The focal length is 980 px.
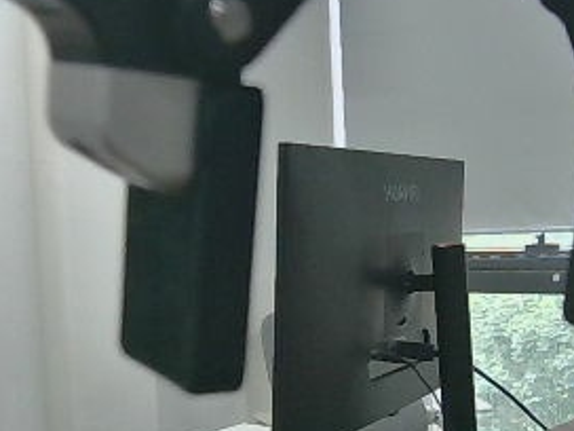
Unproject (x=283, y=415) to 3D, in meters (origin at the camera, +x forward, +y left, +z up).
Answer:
(0.963, 0.003, -0.198)

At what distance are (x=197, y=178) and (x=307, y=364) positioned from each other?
2.927 feet

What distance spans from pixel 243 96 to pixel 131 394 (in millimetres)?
2334

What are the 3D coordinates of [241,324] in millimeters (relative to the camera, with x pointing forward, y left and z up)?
(127, 6, -14)

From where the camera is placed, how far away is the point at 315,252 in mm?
999

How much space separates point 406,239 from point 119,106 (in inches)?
43.48

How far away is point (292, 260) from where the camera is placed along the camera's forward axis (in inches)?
37.76

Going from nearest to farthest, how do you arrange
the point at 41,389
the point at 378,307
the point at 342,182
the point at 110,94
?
the point at 110,94, the point at 342,182, the point at 378,307, the point at 41,389

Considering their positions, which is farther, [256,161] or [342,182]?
[342,182]

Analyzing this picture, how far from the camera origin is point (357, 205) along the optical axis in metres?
1.079

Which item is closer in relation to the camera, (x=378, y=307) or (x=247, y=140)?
(x=247, y=140)

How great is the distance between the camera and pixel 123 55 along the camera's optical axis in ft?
0.360

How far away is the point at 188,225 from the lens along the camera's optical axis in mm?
120

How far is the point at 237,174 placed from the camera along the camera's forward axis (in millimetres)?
121

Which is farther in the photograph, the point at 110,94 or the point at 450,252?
the point at 450,252

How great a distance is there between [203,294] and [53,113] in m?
0.028

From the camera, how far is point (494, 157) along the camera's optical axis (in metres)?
2.805

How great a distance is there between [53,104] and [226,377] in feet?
0.133

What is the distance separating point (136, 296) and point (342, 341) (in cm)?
93.9

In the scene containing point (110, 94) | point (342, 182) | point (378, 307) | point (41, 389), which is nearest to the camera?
point (110, 94)

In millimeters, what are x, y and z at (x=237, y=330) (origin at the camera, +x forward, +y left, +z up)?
(127, 6, -15)

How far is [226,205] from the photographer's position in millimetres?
121

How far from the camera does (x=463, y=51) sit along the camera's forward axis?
112.01 inches
